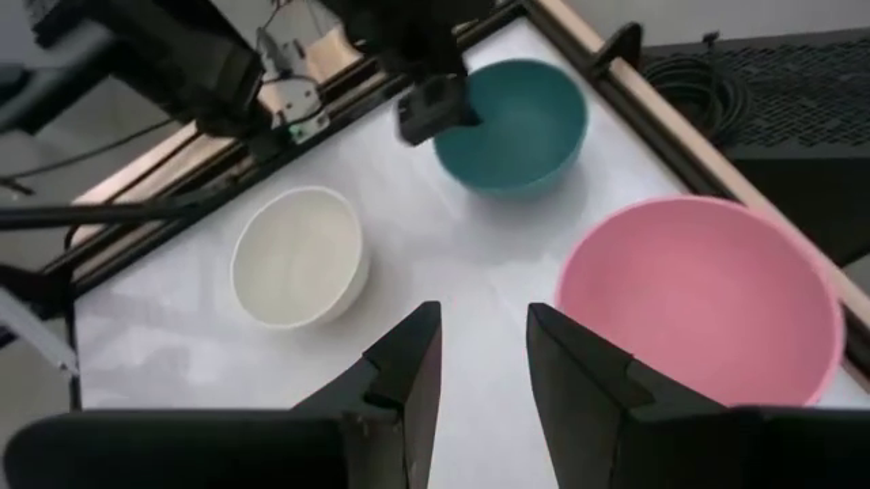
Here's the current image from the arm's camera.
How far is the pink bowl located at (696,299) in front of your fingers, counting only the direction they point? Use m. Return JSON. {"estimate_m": 0.183}
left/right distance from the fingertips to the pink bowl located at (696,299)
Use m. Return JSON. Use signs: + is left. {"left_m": -0.171}
